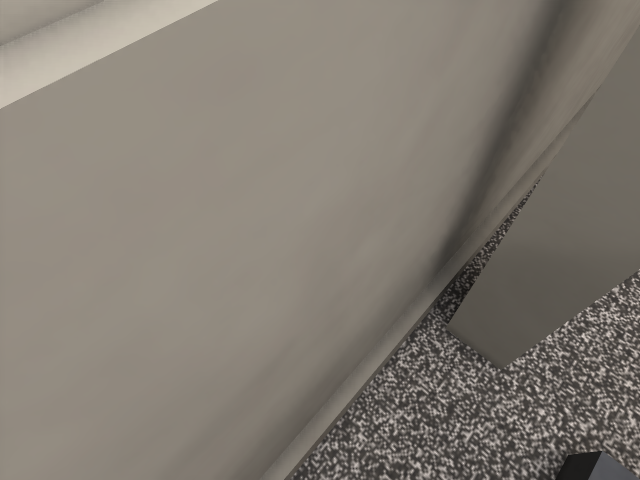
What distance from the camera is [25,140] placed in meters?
0.158

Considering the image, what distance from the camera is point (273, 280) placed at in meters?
0.405

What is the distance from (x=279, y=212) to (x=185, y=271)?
98 millimetres

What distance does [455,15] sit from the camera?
1.218 ft

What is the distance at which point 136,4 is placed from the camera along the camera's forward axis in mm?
188

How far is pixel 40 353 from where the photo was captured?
0.746ft

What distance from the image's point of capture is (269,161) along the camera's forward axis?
0.285 meters

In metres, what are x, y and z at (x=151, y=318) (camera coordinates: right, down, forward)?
(-0.131, 0.061, 0.287)

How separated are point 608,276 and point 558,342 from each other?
707 mm

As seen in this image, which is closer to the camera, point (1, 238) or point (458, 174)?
point (1, 238)

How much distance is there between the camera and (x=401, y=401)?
122.8cm

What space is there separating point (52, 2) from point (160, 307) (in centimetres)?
20.0

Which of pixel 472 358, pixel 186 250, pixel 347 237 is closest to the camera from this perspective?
pixel 186 250

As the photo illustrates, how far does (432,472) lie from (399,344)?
38.2 cm

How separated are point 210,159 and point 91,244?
86 mm

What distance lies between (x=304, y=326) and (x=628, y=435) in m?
1.220

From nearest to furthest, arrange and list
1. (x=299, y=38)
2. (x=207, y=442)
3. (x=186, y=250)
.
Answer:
(x=299, y=38) < (x=186, y=250) < (x=207, y=442)

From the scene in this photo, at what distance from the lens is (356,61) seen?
29.5cm

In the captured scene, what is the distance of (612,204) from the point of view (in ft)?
2.046

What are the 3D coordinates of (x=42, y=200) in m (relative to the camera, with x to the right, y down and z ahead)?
(-0.133, -0.019, 0.177)

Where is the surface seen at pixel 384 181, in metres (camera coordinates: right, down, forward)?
(0.084, -0.076, 0.479)

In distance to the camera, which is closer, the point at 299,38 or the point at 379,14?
the point at 299,38
